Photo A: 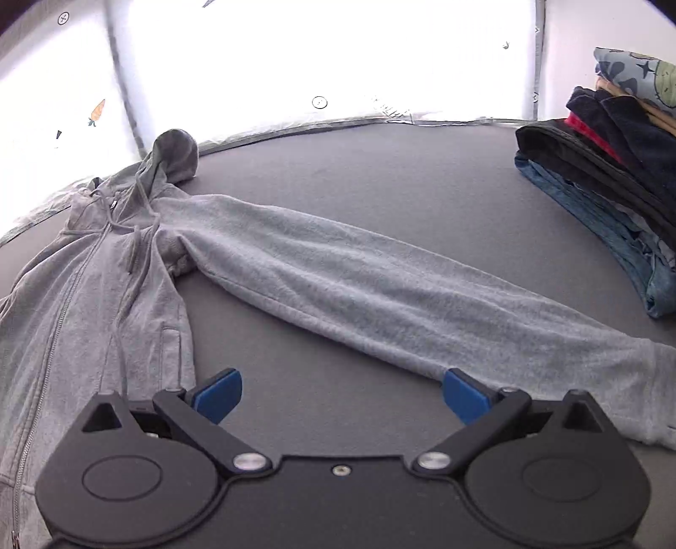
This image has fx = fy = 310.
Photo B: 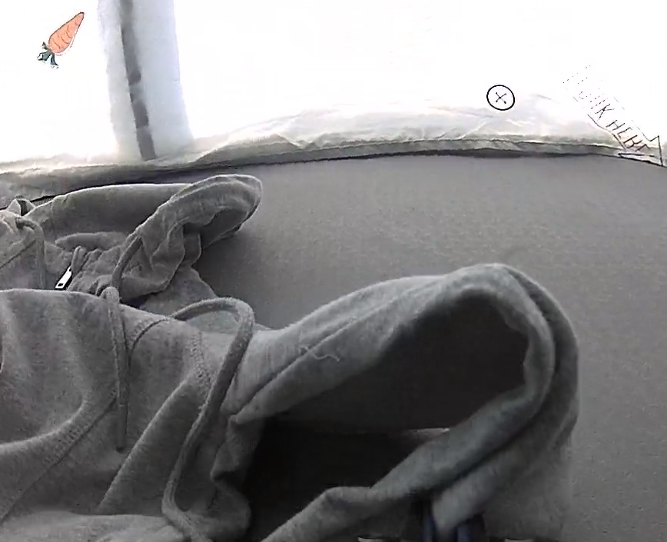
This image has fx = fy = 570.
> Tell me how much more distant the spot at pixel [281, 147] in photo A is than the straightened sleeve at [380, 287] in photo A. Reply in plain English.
From the viewpoint, the spot at pixel [281, 147] in photo A is farther than the straightened sleeve at [380, 287] in photo A by approximately 9.7 inches.
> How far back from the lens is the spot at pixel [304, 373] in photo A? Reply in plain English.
The distance between the lens and the spot at pixel [304, 373] in photo A is 8.0 inches.
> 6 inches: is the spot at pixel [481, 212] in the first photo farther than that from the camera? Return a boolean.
True
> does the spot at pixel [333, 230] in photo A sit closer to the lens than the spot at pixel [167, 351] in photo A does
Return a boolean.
False
